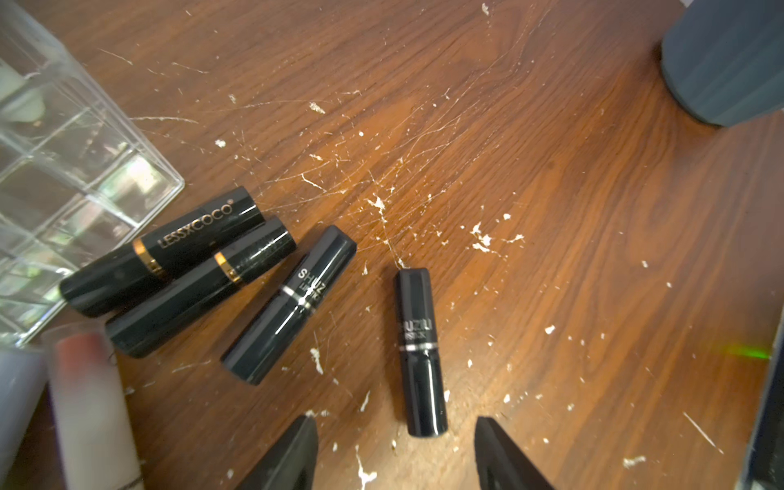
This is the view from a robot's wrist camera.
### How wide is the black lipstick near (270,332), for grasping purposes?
1.7 cm

